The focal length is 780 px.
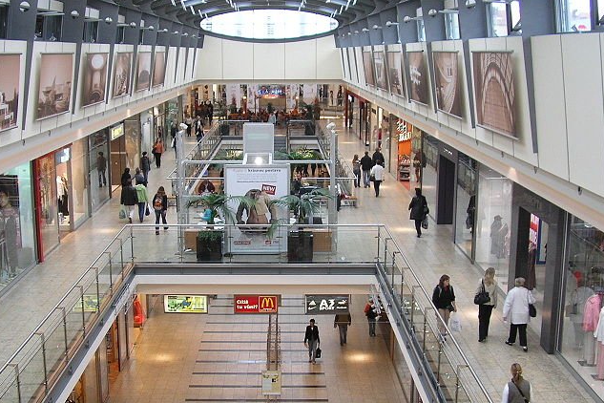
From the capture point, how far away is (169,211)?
881 inches

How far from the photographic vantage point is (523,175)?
38.9ft

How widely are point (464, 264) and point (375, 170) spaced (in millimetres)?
8305

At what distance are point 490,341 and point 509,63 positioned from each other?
4.45m

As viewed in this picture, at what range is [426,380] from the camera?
35.3 feet

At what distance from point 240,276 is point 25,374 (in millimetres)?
7673

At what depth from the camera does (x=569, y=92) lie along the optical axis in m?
8.72

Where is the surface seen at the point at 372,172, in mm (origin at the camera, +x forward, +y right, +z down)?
(25407, 2296, -948)

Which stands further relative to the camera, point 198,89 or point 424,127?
point 198,89

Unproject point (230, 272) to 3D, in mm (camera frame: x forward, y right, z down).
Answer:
(16720, -1545, 1535)

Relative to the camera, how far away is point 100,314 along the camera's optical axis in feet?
43.9

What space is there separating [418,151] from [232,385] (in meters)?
10.3

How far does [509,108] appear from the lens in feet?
35.7

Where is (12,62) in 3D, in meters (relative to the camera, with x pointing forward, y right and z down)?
(11.60, -4.38, -2.10)

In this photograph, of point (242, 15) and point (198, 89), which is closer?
point (242, 15)

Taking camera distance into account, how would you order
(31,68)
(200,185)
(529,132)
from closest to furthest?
(529,132) < (31,68) < (200,185)

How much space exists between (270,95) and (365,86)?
3998cm

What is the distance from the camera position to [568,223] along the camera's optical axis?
11913 mm

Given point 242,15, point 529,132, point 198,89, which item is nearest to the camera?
point 529,132

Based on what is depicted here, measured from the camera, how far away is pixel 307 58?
140 ft

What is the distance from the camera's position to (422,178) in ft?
79.6

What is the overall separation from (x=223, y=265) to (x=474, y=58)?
7259 millimetres
